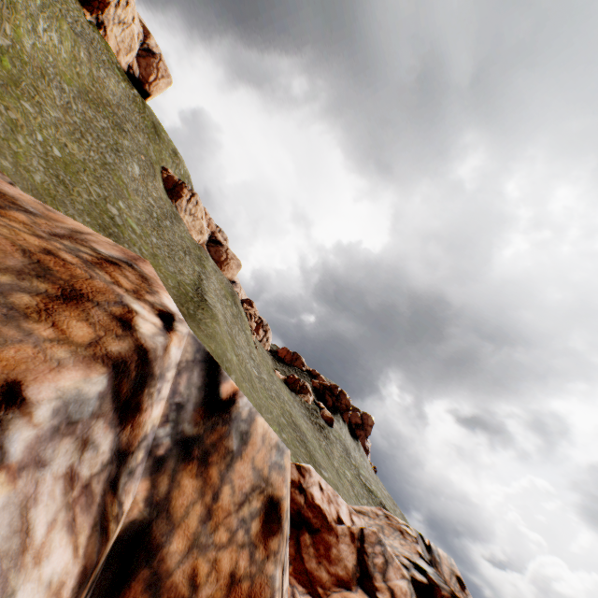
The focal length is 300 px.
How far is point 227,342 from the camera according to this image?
31734 millimetres

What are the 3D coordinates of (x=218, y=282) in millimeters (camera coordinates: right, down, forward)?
(-13516, -2734, 50000)

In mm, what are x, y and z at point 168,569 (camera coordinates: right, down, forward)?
(-1370, 2843, 3143)

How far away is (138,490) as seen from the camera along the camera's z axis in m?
3.11

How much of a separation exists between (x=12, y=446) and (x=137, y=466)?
5.21 ft

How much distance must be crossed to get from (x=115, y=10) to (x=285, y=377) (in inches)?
3059

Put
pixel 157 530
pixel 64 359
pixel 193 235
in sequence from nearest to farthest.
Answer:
pixel 64 359 → pixel 157 530 → pixel 193 235

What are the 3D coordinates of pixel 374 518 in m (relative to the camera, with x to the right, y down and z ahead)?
(3.57, 10.41, 14.21)

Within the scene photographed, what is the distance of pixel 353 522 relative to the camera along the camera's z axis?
12.3m

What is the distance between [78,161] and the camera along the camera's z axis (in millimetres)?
27344

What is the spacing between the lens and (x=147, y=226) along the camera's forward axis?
1362 inches

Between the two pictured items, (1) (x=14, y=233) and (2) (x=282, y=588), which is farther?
(2) (x=282, y=588)

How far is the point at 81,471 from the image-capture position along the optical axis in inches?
90.3

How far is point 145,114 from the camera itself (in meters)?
62.6

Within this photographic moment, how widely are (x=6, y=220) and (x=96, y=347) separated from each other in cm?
170

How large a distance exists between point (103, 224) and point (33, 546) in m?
27.8

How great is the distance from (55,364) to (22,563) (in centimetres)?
113

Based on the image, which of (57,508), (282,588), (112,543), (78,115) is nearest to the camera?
(57,508)

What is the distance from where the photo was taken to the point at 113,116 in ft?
145

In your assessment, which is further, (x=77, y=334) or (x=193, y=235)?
(x=193, y=235)

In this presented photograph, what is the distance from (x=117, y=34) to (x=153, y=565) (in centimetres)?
8648

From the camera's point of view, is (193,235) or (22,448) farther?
(193,235)

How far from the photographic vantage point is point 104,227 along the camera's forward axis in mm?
24125
